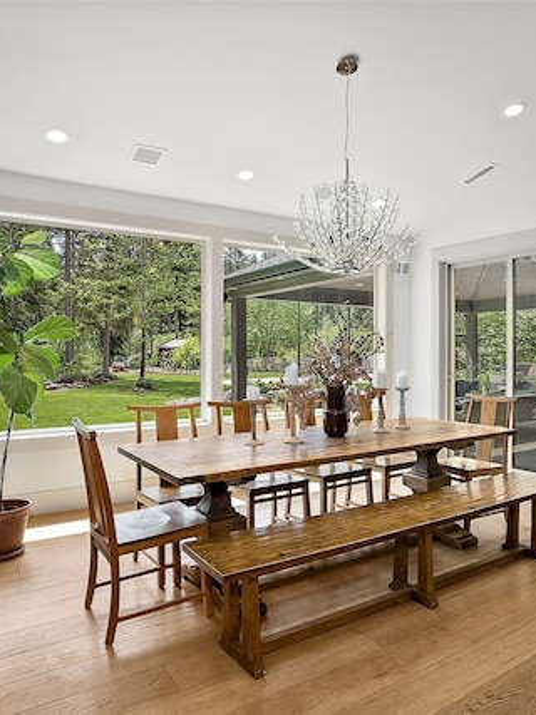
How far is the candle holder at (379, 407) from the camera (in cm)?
374.7
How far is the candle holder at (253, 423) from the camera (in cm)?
326.4
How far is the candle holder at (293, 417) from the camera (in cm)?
321.2
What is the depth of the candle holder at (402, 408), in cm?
387.6
